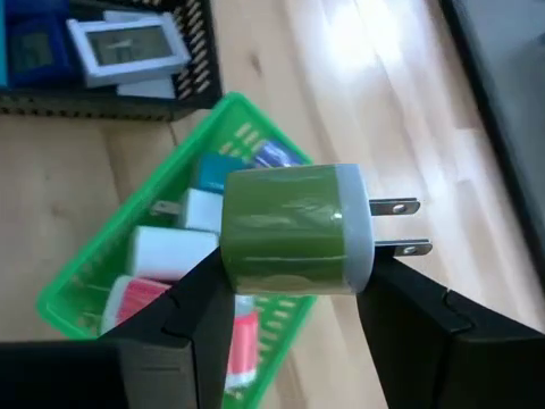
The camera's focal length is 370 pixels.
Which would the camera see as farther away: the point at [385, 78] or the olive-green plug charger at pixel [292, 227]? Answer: the point at [385, 78]
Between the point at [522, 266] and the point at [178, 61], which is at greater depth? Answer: the point at [522, 266]
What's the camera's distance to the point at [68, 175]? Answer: roughly 21.8 cm
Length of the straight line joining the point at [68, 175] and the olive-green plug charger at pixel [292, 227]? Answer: roughly 18.6 cm
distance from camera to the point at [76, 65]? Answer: roughly 20.5 cm
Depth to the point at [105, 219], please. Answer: roughly 22.3 cm
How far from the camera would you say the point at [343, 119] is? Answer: roughly 33.1 cm
